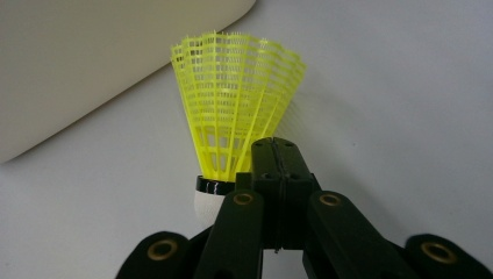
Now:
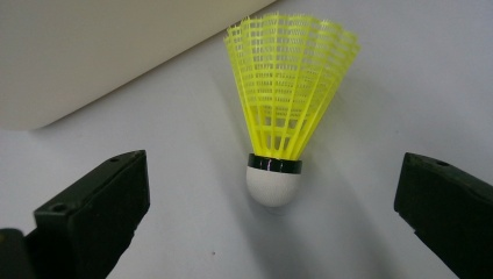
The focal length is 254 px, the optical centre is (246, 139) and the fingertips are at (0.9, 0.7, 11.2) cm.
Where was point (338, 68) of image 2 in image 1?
[283, 85]
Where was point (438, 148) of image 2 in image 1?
[393, 159]
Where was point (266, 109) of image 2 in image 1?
[211, 130]
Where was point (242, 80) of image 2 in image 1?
[186, 100]
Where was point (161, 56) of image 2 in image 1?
[118, 84]
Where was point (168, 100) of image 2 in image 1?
[129, 127]
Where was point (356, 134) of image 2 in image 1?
[312, 148]
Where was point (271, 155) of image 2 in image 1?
[218, 177]
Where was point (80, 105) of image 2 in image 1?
[42, 137]
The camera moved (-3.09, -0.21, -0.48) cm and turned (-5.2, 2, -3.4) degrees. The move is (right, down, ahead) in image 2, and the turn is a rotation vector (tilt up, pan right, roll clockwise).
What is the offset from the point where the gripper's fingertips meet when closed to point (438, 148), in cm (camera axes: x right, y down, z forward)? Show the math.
Same point in image 1: (393, 159)
Lens distortion: small
Without the rotation = (393, 159) rotated by (5.2, -2, 3.4) degrees = (380, 144)
Parallax in x = 380 − 438 = -58 px
Pixels from centre = 380 − 246 = 134 px
Depth = (focal length × move right − pixels from centre × move ahead) ÷ parallax = (254 × (-3.09) − 134 × (-0.48)) ÷ (-58) = (-784.86 − (-64.32)) ÷ (-58) = -720.54 ÷ (-58) = 12.4 cm
Right of the camera = (x − centre x) × depth ÷ focal length = (438 − 246) × 12.4 ÷ 254 = 9.4 cm
Down from the camera = (y − centre y) × depth ÷ focal length = (148 − 139) × 12.4 ÷ 254 = 0.4 cm
Offset = (right, down, depth) − fingertips = (9.4, 0.4, 12.4) − (0.9, 0.7, 11.2) = (8.5, -0.3, 1.2) cm
Between the fingers? no
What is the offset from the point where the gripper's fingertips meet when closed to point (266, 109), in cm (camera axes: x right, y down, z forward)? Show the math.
Same point in image 1: (211, 130)
Lens distortion: small
Without the rotation = (211, 130) rotated by (5.2, -2, 3.4) degrees = (203, 104)
Parallax in x = 203 − 266 = -63 px
Pixels from centre = 203 − 246 = -43 px
Depth = (focal length × move right − pixels from centre × move ahead) ÷ parallax = (254 × (-3.09) − (-43) × (-0.48)) ÷ (-63) = (-784.86 − 20.64) ÷ (-63) = -805.5 ÷ (-63) = 12.8 cm
Right of the camera = (x − centre x) × depth ÷ focal length = (266 − 246) × 12.8 ÷ 254 = 1.0 cm
Down from the camera = (y − centre y) × depth ÷ focal length = (109 − 139) × 12.8 ÷ 254 = -1.5 cm
Offset = (right, down, depth) − fingertips = (1.0, -1.5, 12.8) − (0.9, 0.7, 11.2) = (0.1, -2.2, 1.6) cm
Between the fingers? no
